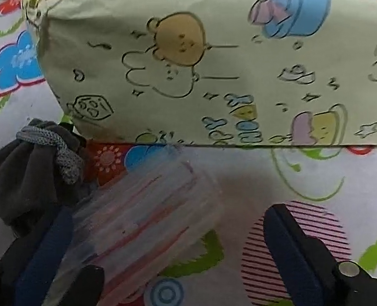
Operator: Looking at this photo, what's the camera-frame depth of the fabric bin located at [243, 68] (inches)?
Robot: It's 4 in away.
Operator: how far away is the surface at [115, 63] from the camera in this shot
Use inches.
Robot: Close to 4 in.
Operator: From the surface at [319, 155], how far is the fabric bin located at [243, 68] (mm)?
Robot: roughly 85 mm
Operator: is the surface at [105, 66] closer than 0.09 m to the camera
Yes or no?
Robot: no
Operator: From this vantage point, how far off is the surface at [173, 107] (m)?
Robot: About 0.13 m.
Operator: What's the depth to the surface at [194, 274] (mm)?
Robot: Around 131 mm.
